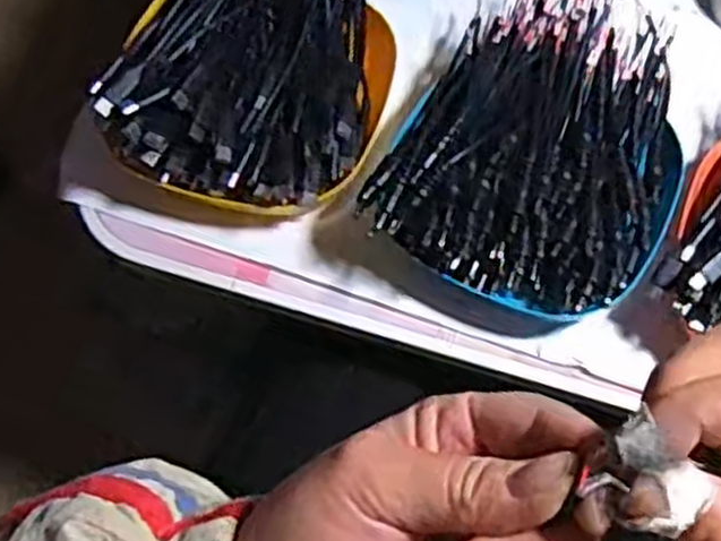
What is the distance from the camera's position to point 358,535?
0.235 meters

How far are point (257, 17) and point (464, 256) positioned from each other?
0.171 metres

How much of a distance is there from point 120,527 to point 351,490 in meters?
0.074

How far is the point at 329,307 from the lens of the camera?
1.468 ft

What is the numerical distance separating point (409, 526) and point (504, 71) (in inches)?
10.62

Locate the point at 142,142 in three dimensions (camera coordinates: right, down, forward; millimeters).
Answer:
(-99, -60, 429)

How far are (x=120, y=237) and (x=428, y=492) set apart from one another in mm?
293

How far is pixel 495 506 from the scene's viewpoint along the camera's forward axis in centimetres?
22.1

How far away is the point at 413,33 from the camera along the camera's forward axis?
508 mm

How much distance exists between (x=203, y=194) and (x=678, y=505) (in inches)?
11.90

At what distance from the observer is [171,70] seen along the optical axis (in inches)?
17.65

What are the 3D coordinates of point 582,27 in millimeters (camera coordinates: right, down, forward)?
(113, -124, 442)

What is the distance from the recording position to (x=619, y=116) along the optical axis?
43.5cm

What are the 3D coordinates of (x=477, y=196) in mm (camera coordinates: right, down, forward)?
(53, -33, 395)

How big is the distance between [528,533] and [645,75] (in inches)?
11.68

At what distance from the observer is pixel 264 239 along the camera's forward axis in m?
0.460

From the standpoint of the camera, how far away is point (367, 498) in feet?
0.771

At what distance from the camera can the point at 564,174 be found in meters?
0.408
